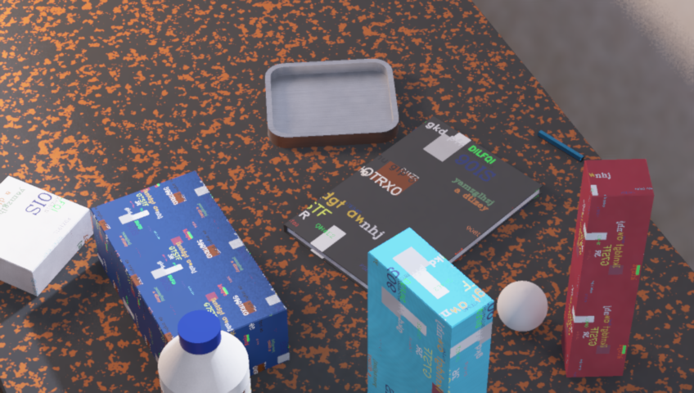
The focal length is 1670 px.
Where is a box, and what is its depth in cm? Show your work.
Location: (38, 234)
Edge pixels: (15, 286), (52, 194)
Apparent size = √((52 − 15)² + (286 − 194)²) = 99 px
Physical size ≈ 8.6 cm
Distance = focal length × physical size / apparent size = 1670 × 8.6 / 99 = 145.1 cm
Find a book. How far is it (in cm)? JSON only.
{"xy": [416, 196], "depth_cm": 142.0}
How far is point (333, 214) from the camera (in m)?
1.405
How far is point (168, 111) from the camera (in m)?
1.511
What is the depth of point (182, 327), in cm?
115.9
